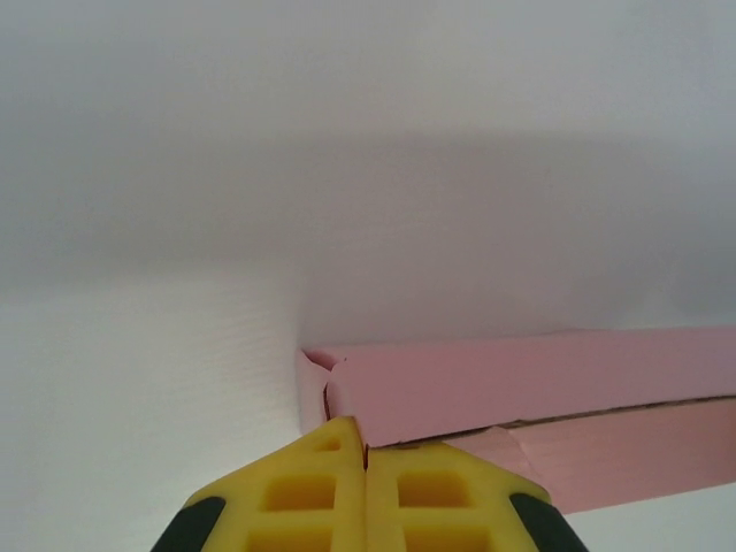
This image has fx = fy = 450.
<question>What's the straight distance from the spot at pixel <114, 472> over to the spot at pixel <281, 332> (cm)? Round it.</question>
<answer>9</answer>
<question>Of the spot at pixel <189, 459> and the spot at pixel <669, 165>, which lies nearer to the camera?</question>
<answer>spot at pixel <189, 459></answer>
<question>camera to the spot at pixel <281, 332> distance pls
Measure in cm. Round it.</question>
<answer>20</answer>
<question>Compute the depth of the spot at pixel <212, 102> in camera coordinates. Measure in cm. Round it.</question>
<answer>19</answer>
